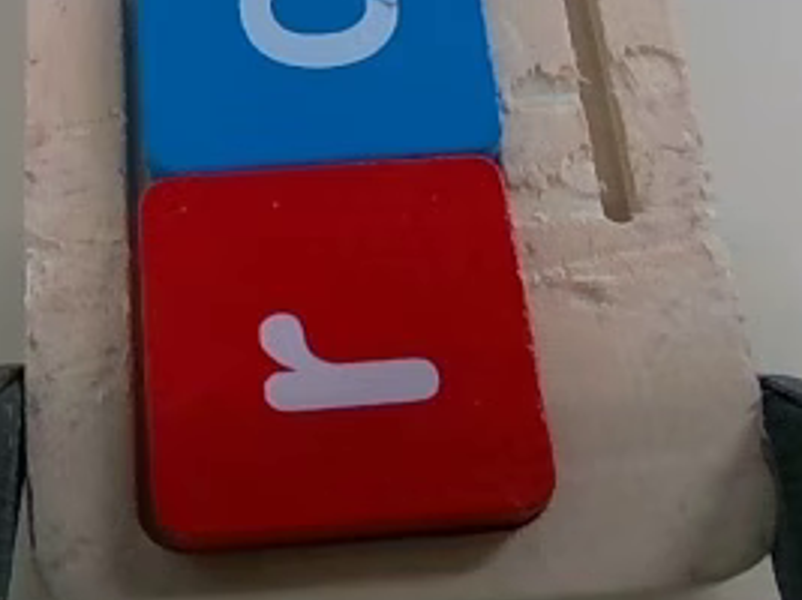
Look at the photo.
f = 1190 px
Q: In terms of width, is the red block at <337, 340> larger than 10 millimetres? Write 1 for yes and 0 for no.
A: 1
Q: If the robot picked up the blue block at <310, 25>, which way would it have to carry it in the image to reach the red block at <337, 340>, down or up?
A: down
